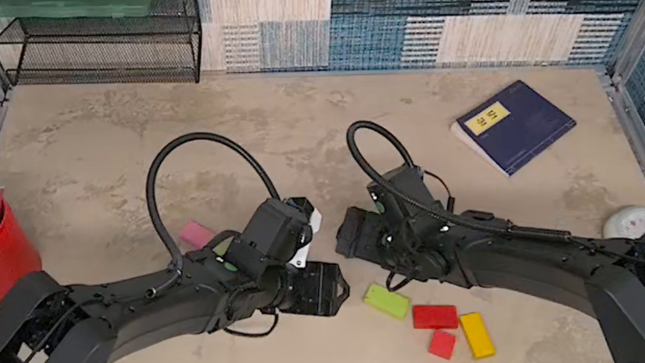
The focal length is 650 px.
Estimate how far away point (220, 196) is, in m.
1.060
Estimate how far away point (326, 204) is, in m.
1.051
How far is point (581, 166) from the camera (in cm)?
110.2
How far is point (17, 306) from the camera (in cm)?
49.2
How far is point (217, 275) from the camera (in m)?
0.690
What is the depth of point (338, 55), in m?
1.249
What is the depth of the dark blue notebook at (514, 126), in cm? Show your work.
Opposite edges: (491, 96), (538, 155)
Real span ~ 13.2 cm
Span in pixels = sqrt((538 - 491)**2 + (155 - 96)**2) = 75 px
Distance from the camera = focal length * real span / span in pixels = 650 * 13.2 / 75 = 114.4 cm
